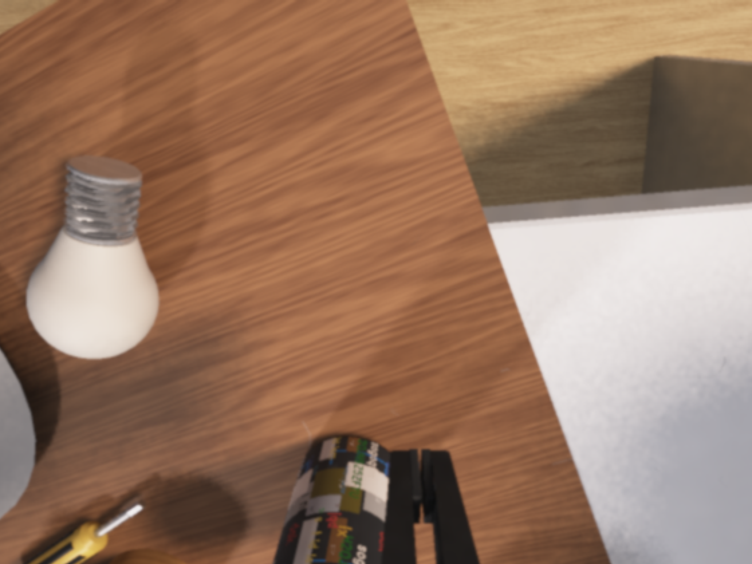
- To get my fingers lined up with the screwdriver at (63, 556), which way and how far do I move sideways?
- My estimate is 182 millimeters to the left.
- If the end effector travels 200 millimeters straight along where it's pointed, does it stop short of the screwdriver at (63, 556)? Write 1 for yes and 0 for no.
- 0
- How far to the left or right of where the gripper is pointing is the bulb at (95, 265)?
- 114 millimeters to the left, roughly.
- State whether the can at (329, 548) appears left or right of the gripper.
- Left, I think.
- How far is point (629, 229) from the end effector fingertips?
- Around 149 millimeters, I'd say.
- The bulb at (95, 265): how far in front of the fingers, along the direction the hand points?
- About 93 millimeters along the axis.
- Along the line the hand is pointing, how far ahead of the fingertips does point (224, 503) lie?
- Estimated 109 millimeters.
